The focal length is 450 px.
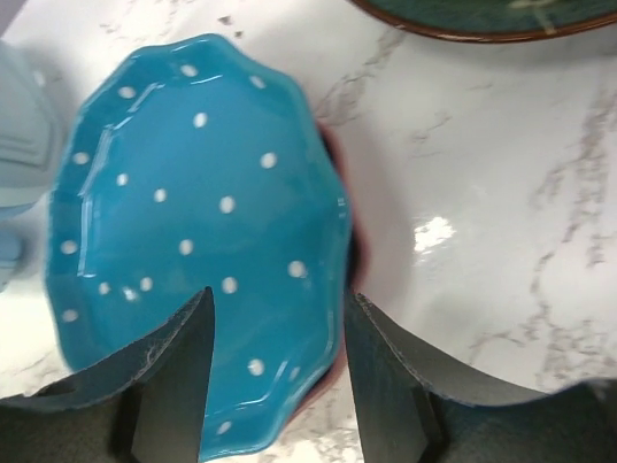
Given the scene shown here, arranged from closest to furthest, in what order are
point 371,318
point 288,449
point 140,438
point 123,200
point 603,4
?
1. point 140,438
2. point 371,318
3. point 603,4
4. point 288,449
5. point 123,200

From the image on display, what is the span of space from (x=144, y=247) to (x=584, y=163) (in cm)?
20.3

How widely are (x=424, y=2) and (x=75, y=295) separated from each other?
23.5cm

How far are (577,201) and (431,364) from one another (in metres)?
0.120

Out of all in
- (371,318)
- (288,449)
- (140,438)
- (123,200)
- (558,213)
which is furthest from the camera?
(123,200)

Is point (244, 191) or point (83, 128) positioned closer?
point (244, 191)

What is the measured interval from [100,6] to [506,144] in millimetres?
290

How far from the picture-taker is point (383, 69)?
212 mm

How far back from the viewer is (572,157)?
0.174 metres

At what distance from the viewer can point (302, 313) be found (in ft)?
0.595

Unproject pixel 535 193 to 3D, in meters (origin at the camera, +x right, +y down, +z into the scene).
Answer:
(0.088, -0.015, 0.179)

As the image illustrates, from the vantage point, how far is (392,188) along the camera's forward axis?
205 mm

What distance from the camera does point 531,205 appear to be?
0.179 metres

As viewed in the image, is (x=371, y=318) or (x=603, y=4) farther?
(x=603, y=4)

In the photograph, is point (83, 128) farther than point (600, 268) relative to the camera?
Yes

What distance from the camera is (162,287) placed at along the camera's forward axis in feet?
0.743

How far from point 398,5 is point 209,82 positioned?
89 millimetres

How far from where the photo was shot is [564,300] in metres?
0.171

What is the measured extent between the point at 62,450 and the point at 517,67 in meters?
0.200

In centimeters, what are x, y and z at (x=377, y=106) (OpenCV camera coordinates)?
(3.2, -5.8, 21.2)

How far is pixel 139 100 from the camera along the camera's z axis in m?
0.233

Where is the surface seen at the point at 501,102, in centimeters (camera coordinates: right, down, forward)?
(7.9, -5.2, 18.8)

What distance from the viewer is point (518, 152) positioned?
0.183 m
